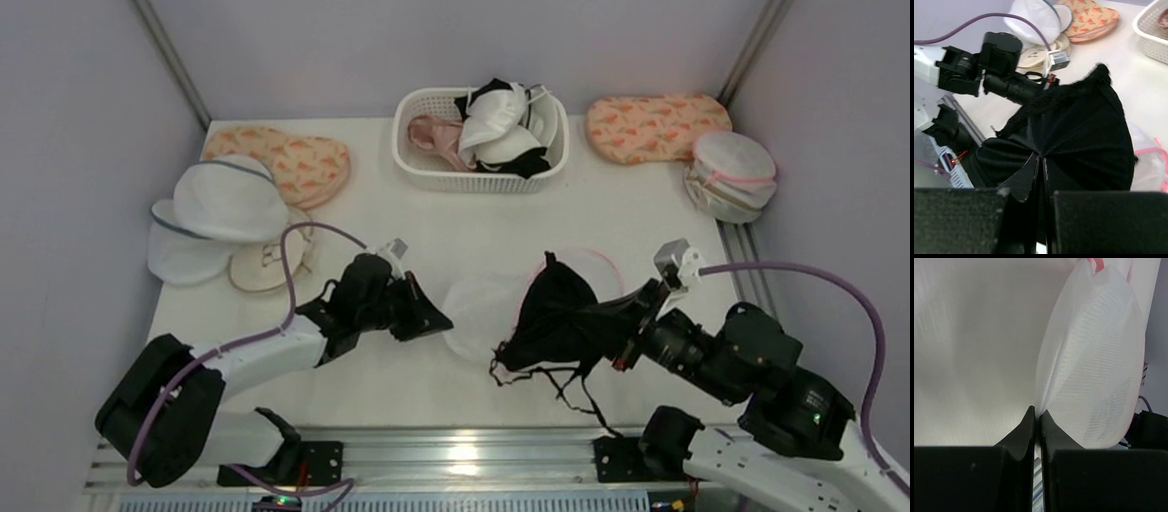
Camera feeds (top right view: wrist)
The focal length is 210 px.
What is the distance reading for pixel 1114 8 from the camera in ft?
2.486

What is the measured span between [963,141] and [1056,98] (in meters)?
0.487

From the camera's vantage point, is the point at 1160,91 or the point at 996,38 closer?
the point at 996,38

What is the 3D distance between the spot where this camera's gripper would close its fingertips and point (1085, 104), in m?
0.051

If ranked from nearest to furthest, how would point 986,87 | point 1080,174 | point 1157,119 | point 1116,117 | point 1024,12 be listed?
point 1080,174 < point 1116,117 < point 986,87 < point 1157,119 < point 1024,12

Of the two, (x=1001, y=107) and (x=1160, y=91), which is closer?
(x=1160, y=91)

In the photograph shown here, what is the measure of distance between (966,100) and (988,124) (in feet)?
0.598

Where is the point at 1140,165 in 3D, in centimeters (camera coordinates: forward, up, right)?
(41.6, -7.8, 20.2)

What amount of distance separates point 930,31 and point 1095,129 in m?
0.755

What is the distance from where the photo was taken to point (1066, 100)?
160 millimetres

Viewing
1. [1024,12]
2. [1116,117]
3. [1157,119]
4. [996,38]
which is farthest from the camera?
[1024,12]

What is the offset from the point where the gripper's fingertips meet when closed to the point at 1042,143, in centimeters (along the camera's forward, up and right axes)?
(-1.1, 0.7, 0.1)

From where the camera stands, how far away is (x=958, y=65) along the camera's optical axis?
37.4 cm

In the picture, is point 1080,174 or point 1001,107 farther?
point 1001,107

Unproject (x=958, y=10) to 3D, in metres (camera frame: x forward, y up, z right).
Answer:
(0.715, 0.404, -0.287)

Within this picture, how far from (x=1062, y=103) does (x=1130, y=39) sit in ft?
1.955

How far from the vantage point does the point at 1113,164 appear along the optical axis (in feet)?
0.503

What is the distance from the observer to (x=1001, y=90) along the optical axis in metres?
0.400

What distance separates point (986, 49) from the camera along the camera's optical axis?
348 mm

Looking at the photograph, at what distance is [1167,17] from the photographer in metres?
0.566

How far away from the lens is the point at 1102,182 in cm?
14.9

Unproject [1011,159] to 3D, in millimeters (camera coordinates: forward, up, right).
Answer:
(152, -24, -21)

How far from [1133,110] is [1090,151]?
393 mm

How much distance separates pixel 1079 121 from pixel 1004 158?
0.063m

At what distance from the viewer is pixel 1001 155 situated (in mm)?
156

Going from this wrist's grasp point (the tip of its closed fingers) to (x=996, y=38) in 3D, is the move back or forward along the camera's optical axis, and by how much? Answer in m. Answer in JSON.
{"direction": "forward", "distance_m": 0.202}

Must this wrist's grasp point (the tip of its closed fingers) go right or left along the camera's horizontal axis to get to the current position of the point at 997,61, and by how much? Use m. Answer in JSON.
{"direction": "left", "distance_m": 0.075}
